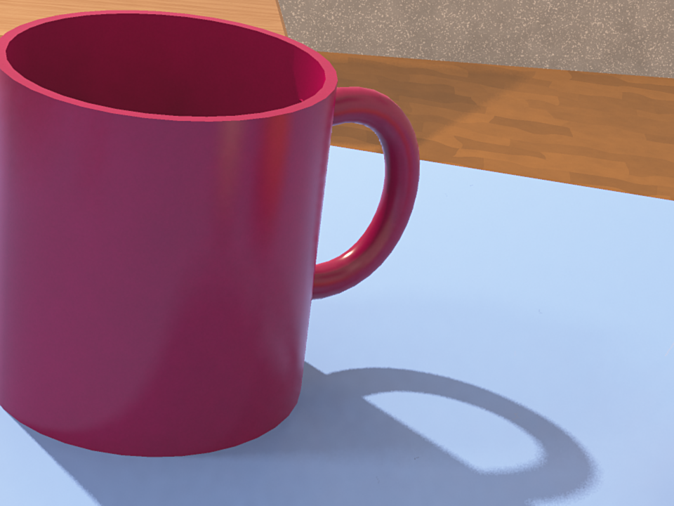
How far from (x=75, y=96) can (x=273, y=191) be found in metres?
0.08

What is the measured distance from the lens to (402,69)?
3.41 m

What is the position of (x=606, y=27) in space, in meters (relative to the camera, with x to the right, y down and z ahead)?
(0.603, -0.504, 3.516)

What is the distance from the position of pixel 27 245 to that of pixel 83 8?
5.377 feet

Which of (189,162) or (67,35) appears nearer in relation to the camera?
(189,162)

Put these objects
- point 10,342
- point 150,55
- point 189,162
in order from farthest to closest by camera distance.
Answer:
point 150,55, point 10,342, point 189,162

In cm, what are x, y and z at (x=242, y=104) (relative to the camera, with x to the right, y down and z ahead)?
(-2.6, -4.1, 43.5)

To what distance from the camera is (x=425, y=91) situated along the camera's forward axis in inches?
129.83

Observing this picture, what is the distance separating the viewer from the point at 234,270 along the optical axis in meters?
0.38

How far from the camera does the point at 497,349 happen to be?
466mm

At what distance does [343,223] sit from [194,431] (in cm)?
16.1

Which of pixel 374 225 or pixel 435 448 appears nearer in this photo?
pixel 435 448

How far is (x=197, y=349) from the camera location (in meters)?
0.38

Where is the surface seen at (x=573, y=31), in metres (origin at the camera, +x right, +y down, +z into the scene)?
(0.530, -0.495, 3.511)

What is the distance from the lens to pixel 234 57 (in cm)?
43.1

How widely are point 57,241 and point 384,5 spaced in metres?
3.12

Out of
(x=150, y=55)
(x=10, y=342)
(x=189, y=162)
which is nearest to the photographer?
(x=189, y=162)

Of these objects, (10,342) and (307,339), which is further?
(307,339)

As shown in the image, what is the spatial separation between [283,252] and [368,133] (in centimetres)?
264.9

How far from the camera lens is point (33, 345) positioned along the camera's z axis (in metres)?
0.39

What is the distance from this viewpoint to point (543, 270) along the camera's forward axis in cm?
52.2

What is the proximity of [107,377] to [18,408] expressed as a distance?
0.03 meters

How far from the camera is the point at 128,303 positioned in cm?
37.4
